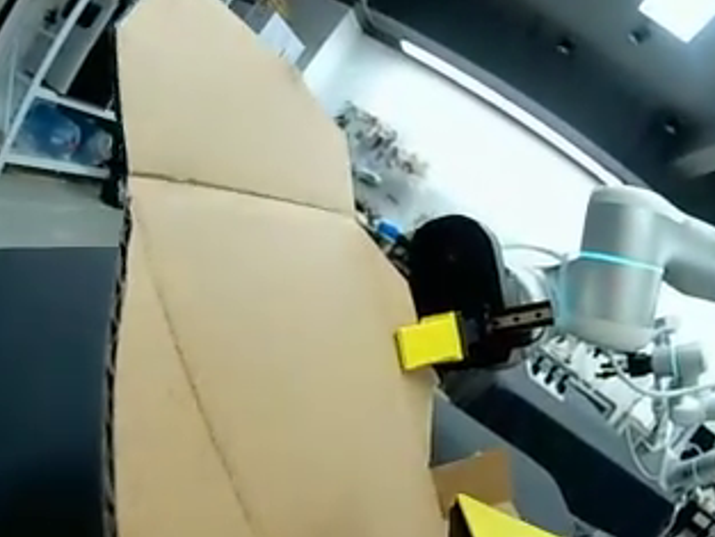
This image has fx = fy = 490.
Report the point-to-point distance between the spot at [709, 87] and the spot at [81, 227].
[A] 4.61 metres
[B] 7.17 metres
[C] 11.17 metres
A
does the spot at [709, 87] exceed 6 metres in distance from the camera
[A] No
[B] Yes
A
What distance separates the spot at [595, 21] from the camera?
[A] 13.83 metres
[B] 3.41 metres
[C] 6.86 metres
B
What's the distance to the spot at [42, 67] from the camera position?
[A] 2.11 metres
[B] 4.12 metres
A
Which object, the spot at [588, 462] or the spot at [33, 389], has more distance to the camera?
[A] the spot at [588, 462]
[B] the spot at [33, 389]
A
